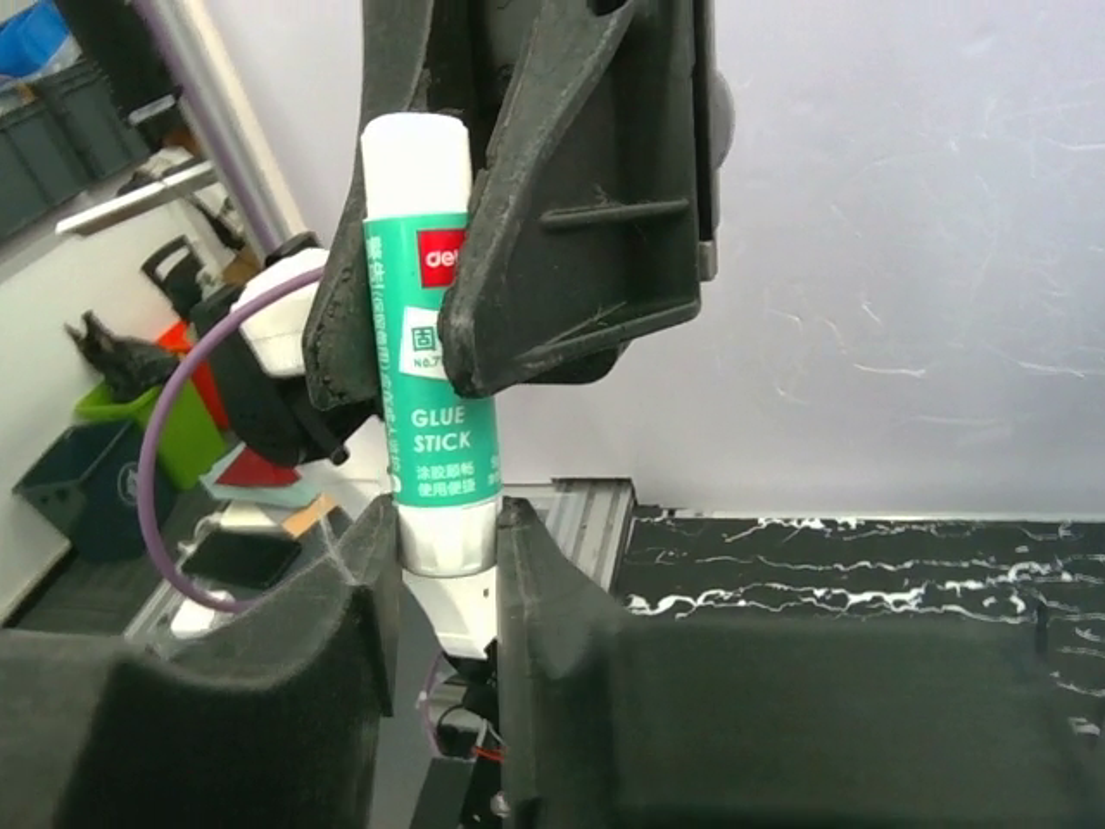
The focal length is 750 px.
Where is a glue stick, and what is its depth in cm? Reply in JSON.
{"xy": [416, 145], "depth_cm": 11.9}
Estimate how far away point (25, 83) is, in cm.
239.8
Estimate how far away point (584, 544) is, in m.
0.810
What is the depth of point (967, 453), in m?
0.708
